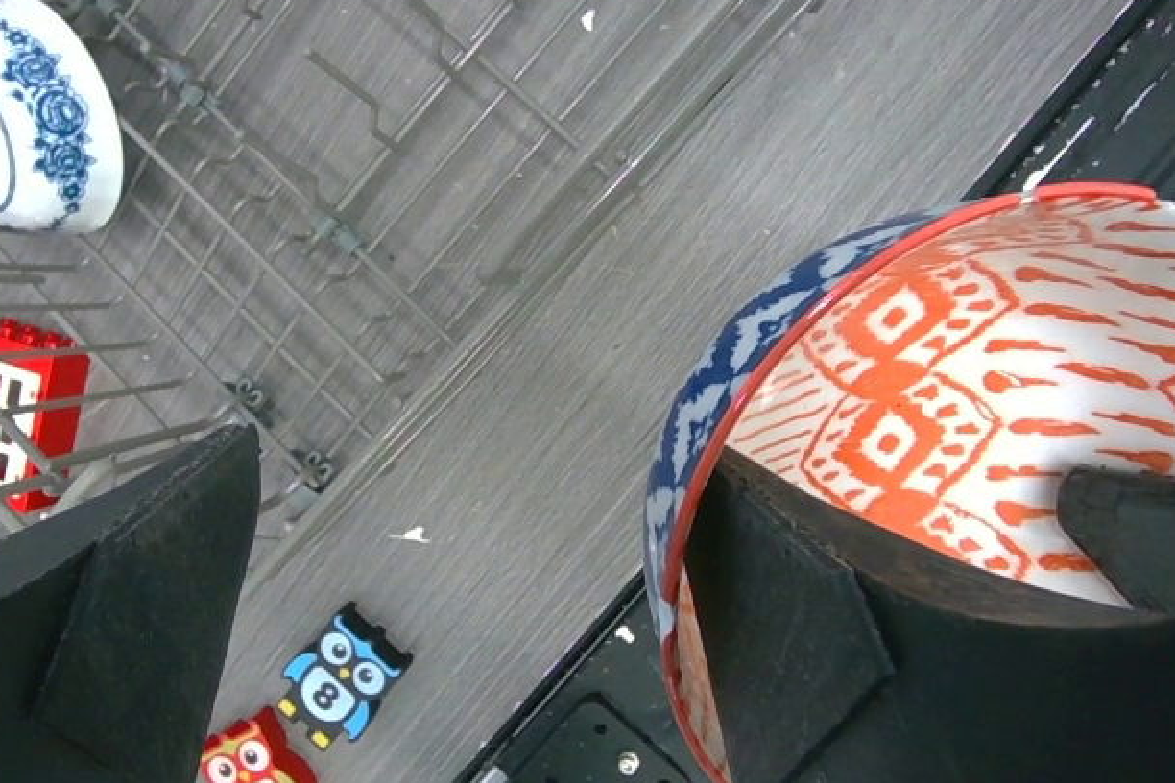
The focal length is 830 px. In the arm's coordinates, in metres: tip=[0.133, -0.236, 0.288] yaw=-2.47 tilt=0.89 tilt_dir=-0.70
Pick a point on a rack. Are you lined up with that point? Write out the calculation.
Rack: at (413, 60)
Going straight down, the gripper lands at: (600, 379)
Offset right in the picture ≈ -0.097 m
Offset up in the picture ≈ 0.166 m
Picture right, in the arm's axes = (cos(yaw), sin(yaw)) = (cos(-2.47), sin(-2.47)) = (-0.783, -0.622)
Picture up, in the arm's axes = (-sin(yaw), cos(yaw)) = (0.622, -0.783)
Move = offset right × picture right + offset up × picture up = -0.097 × (-0.783, -0.622) + 0.166 × (0.622, -0.783) = (0.179, -0.070) m
Target = tip + move = (0.133, -0.236) + (0.179, -0.070) = (0.312, -0.306) m
Length of the move = √(0.179² + (-0.070)²) = 0.192 m
Lined up (within 0.02 m)? 0.192 ≥ 0.02, so no
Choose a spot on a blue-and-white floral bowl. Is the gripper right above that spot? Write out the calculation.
Blue-and-white floral bowl: at (12, 133)
Going straight down, the gripper lands at: (600, 379)
Offset right in the picture ≈ -0.248 m
Offset up in the picture ≈ 0.110 m
Picture right, in the arm's axes = (cos(yaw), sin(yaw)) = (cos(-2.47), sin(-2.47)) = (-0.783, -0.622)
Picture up, in the arm's axes = (-sin(yaw), cos(yaw)) = (0.622, -0.783)
Move = offset right × picture right + offset up × picture up = -0.248 × (-0.783, -0.622) + 0.110 × (0.622, -0.783) = (0.263, 0.068) m
Target = tip + move = (0.133, -0.236) + (0.263, 0.068) = (0.396, -0.168) m
Length of the move = √(0.263² + 0.068²) = 0.272 m
Lined up (within 0.02 m)? 0.272 ≥ 0.02, so no
